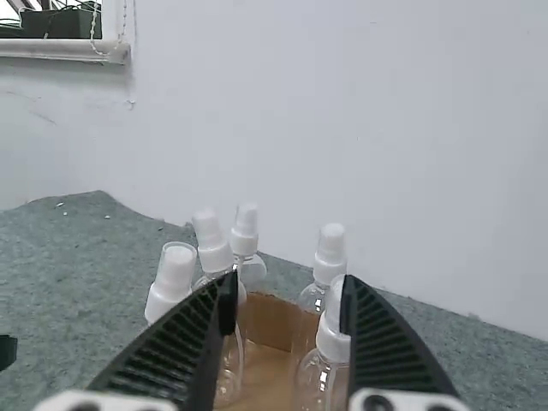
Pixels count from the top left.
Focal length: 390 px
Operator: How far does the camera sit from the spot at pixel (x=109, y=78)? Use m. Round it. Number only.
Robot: 0.60
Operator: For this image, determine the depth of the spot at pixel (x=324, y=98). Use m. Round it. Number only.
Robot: 0.45
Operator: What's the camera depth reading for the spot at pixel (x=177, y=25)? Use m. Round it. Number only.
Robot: 0.52
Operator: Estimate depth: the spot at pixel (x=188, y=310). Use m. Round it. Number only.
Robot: 0.10
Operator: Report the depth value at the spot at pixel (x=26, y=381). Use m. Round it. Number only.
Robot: 0.30
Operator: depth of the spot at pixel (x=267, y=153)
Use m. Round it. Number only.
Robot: 0.50
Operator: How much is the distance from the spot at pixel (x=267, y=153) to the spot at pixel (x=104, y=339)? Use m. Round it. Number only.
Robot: 0.28
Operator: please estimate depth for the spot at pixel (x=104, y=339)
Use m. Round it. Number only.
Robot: 0.35
